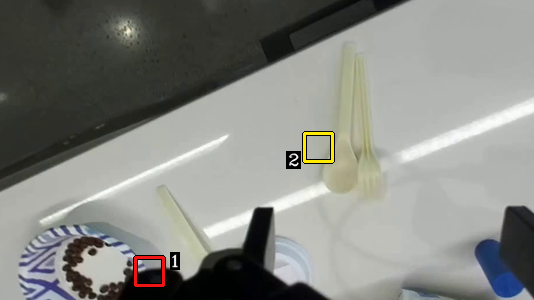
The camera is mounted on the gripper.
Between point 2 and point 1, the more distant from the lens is point 2.
